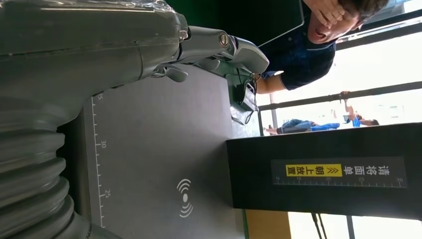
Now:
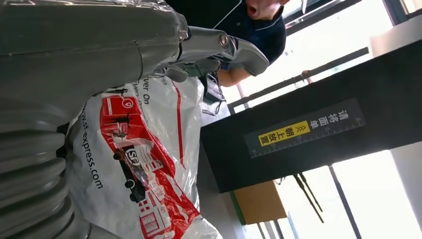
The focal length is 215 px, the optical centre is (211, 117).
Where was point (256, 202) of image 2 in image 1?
[265, 223]
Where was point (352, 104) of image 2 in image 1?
[396, 162]
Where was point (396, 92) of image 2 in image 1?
out of view
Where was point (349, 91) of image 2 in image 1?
[397, 147]
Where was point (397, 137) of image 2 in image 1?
out of view
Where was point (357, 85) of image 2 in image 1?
[409, 144]
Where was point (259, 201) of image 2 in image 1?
[268, 223]
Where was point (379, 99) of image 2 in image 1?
out of view
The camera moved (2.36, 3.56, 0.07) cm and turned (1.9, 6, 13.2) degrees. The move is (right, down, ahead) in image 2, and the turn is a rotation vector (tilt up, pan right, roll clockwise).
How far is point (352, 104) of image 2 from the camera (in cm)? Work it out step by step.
Same point in image 1: (396, 162)
Lens distortion: small
Without the rotation = (396, 162) rotated by (-1.9, -6, -13.2) degrees = (366, 128)
Disparity in y = 128 - 104 = 24 px
Pixels from centre = 128 - 117 = 11 px
Depth = (focal length · move down - pixels from centre · move ahead) / disparity = (215 · 3.56 - 11 · 0.07) / 24 = (765.4 - 0.77) / 24 = 764.63 / 24 = 31.9 cm
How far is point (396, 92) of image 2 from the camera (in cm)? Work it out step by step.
Same point in image 1: out of view, so can't triangulate
Depth ≈ 30.2 cm
